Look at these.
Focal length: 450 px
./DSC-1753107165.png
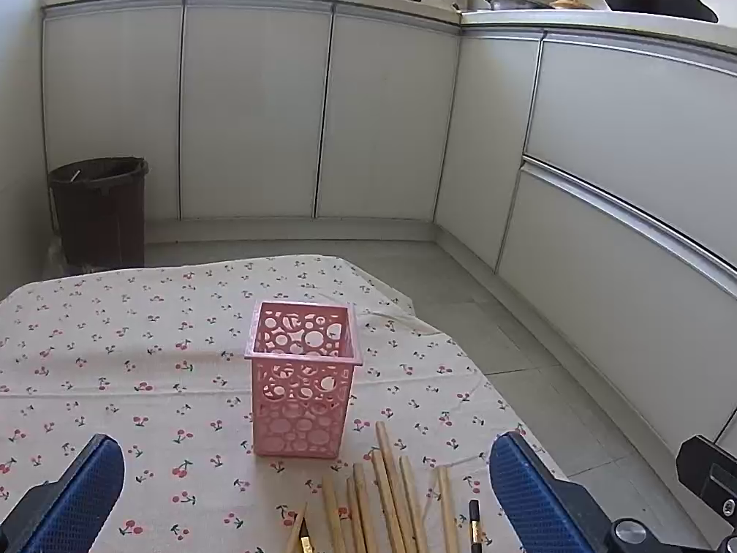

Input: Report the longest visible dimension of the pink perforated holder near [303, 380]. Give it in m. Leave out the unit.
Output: 0.124
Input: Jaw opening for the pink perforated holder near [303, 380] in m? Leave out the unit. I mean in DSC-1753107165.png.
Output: 0.069
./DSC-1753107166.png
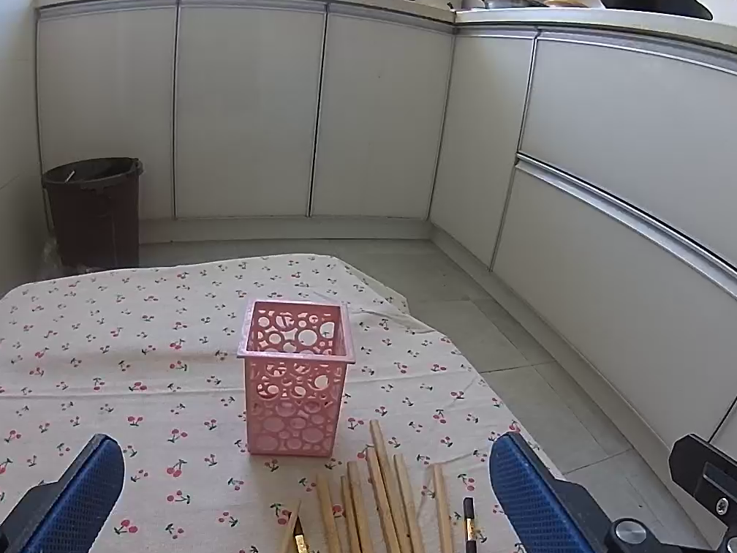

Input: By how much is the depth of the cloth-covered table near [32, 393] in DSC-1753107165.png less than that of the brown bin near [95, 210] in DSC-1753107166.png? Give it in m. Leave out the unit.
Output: 0.556
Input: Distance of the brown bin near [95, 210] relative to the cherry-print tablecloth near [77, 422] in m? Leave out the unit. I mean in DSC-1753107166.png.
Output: 0.723
